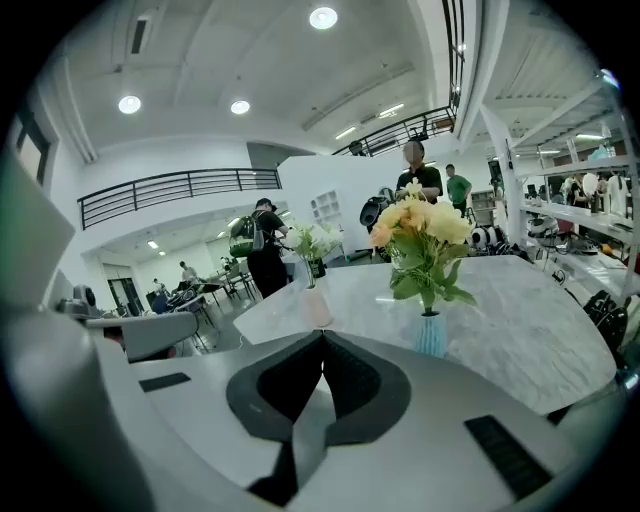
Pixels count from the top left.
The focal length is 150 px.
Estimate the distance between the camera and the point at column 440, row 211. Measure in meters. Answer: 0.17
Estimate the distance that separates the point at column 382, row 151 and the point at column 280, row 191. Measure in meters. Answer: 3.67
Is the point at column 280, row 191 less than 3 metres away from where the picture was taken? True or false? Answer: false
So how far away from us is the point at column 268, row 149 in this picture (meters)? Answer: 4.78
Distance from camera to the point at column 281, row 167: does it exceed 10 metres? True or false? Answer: false
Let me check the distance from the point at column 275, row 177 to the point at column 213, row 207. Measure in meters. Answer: 2.39
